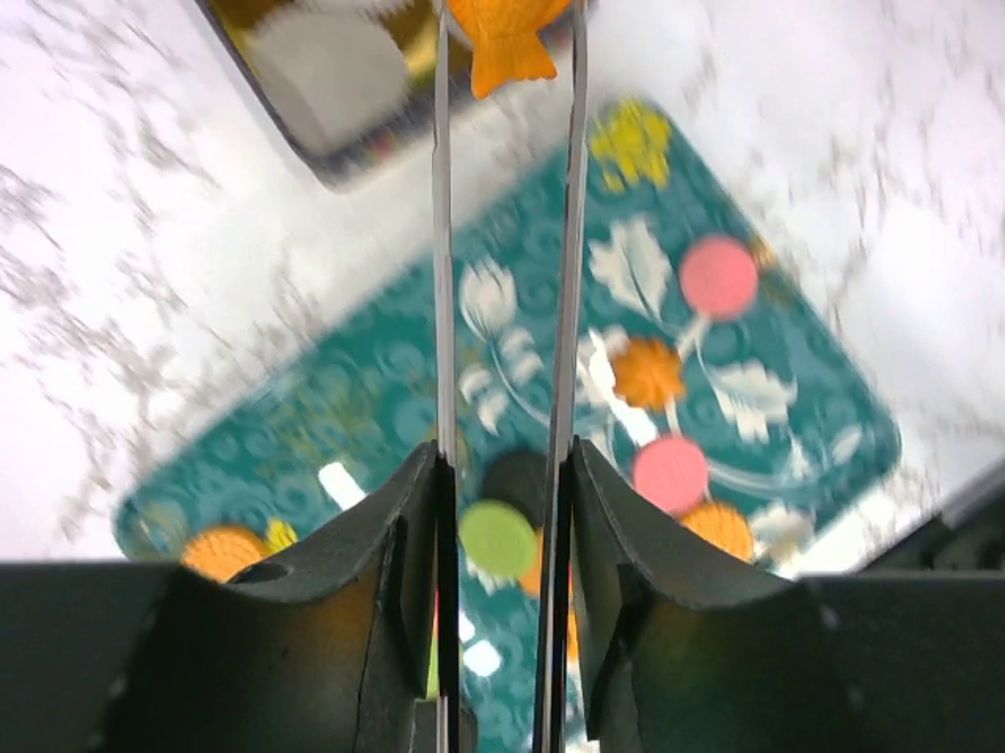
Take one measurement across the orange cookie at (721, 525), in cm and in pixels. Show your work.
True span: about 3.9 cm
Edges: (695, 510), (752, 543)
Apparent span = sqrt((752 - 695)^2 + (543 - 510)^2) = 66 px
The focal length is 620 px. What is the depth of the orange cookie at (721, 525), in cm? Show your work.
Depth = focal length * true span / apparent span = 620 * 3.9 / 66 = 36.6 cm
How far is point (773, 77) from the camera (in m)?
0.357
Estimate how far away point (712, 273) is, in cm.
34.9
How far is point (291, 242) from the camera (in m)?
0.339
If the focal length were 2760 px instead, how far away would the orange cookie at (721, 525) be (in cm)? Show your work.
Depth = focal length * true span / apparent span = 2760 * 3.9 / 66 = 163.1 cm
